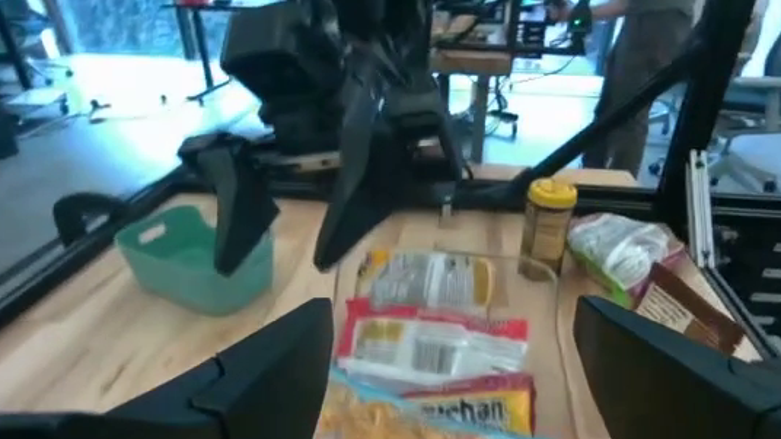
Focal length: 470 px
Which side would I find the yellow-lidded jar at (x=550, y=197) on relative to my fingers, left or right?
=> Right, I think.
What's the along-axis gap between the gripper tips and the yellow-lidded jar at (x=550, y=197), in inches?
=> 14.9 in along the approach axis.
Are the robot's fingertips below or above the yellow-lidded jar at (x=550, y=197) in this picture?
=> The robot's fingertips appear below the yellow-lidded jar at (x=550, y=197) in the picture.
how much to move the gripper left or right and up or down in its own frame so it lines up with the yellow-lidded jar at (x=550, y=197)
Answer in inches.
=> Move the gripper 4.9 in right and 2.9 in down.
